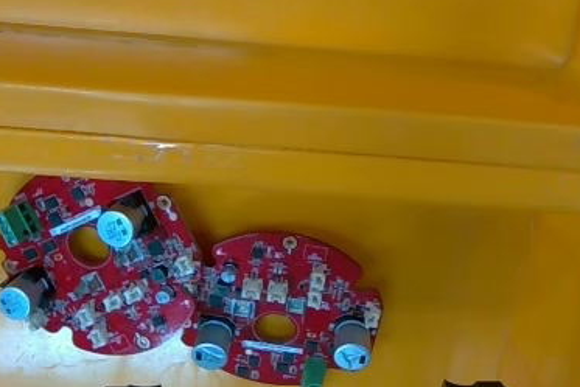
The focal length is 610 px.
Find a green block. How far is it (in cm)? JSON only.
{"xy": [313, 376], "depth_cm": 28.4}
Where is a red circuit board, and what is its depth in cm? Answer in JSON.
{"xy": [146, 291], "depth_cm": 26.7}
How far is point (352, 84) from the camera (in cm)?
21.4
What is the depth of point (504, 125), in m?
0.19
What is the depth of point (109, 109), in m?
0.19
